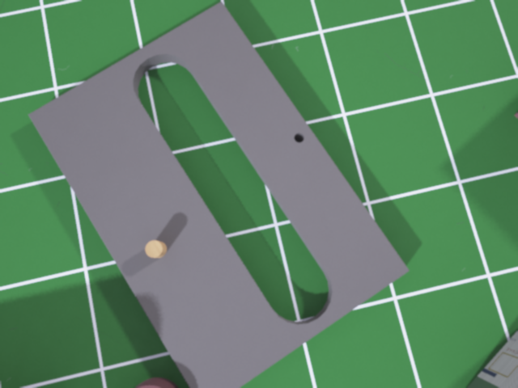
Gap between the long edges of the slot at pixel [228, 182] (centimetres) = 3.8
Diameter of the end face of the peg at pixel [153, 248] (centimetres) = 1.0
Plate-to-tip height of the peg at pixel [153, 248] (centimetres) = 1.2
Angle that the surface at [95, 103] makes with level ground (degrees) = 0
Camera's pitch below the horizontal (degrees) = 81
